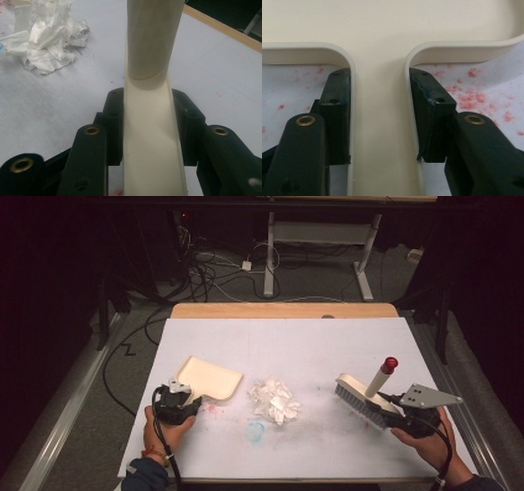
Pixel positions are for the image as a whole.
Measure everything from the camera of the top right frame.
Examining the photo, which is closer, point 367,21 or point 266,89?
point 266,89

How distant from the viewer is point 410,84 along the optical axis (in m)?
0.10

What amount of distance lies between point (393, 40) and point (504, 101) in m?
0.07

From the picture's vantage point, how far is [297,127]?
66 mm

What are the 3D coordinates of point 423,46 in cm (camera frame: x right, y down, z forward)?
(1.3, -2.2, 9.8)

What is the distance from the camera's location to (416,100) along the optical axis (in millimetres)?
90

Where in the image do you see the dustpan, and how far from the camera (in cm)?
(375,22), 11.9 cm

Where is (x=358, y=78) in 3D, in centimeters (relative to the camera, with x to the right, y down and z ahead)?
(-1.7, -1.0, 10.5)

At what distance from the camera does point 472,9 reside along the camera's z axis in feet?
0.42

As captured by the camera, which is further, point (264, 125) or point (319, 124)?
point (264, 125)

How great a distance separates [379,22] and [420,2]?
2.8 centimetres

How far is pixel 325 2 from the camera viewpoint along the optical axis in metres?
0.12

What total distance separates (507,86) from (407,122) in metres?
0.06

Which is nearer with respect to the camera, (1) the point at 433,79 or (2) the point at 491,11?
(1) the point at 433,79

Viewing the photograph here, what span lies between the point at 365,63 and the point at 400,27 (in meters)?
0.03

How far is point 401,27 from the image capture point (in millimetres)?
120

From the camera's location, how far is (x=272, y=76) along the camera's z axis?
0.330 ft

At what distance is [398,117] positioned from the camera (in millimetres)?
99
